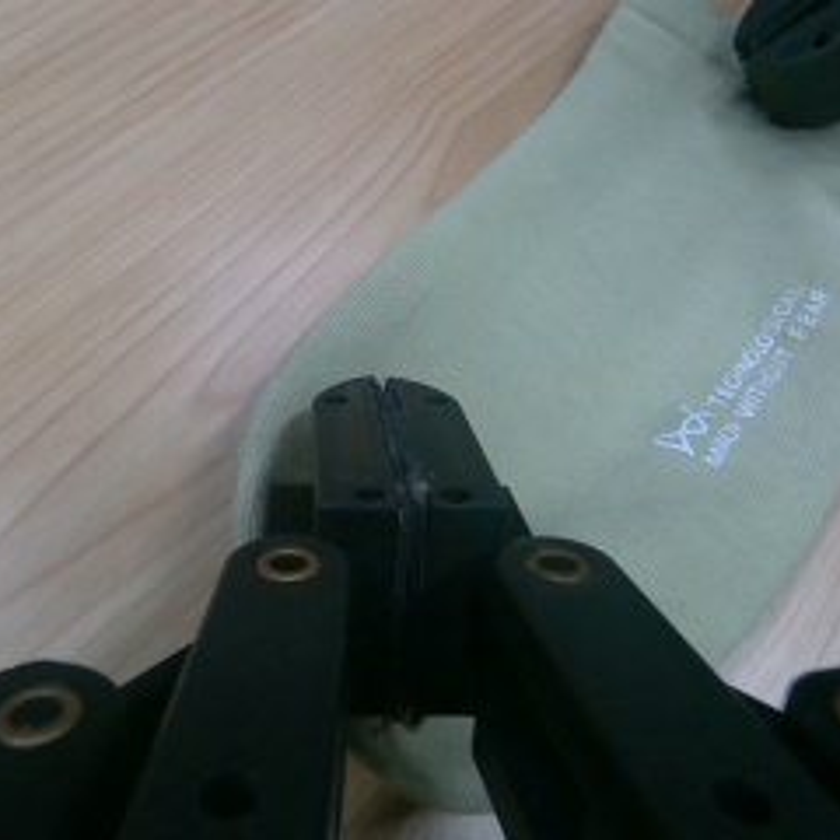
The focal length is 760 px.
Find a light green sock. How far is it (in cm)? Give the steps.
Position in the image: (656, 295)
Edges: (458, 199), (831, 500)
Apparent span = sqrt((831 - 458)**2 + (500 - 199)**2) = 479 px
Real span ~ 7.8 cm
Distance from the camera = focal length * real span / apparent span = 760 * 7.8 / 479 = 12.4 cm
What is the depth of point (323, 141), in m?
0.148
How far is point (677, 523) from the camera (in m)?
0.099
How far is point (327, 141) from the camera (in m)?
0.148
